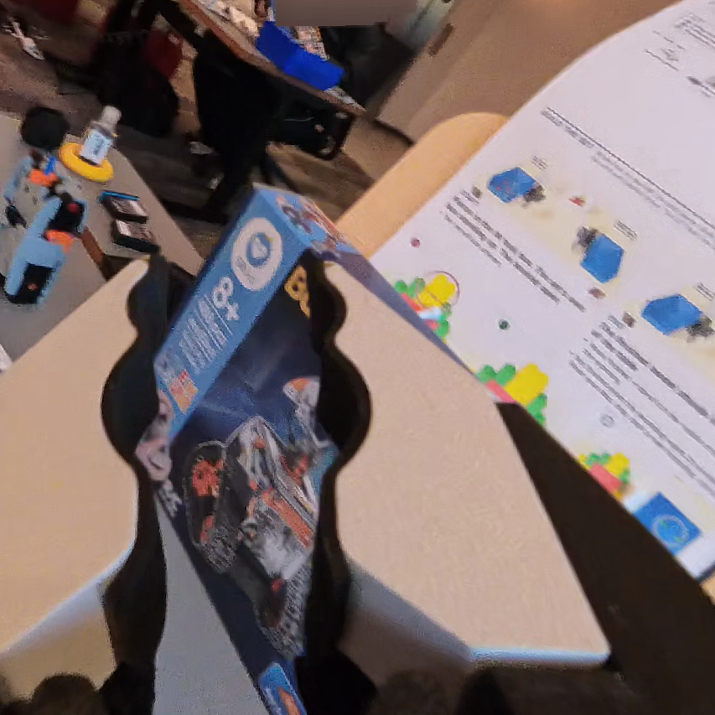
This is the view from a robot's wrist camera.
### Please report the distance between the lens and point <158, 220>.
82.4 cm

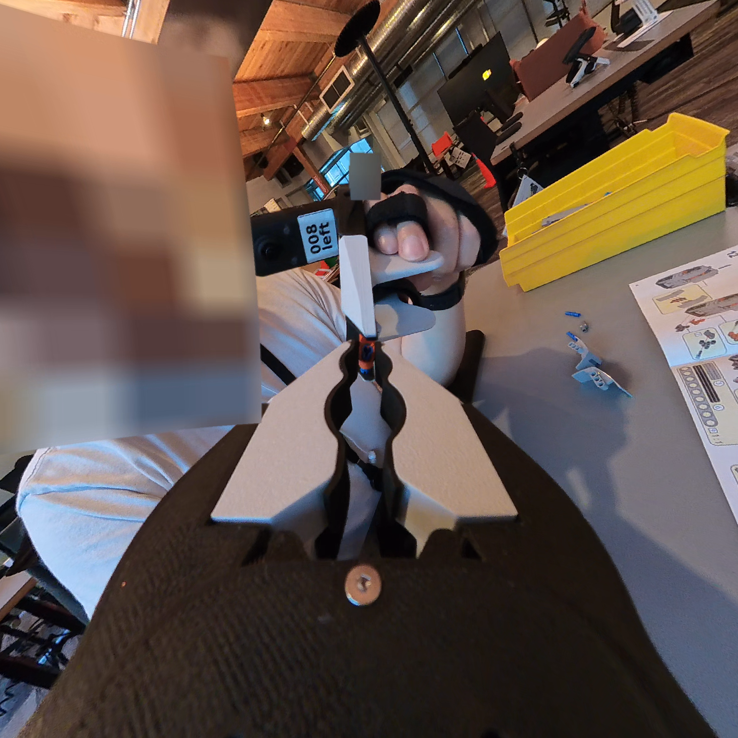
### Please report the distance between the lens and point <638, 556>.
22.9 cm

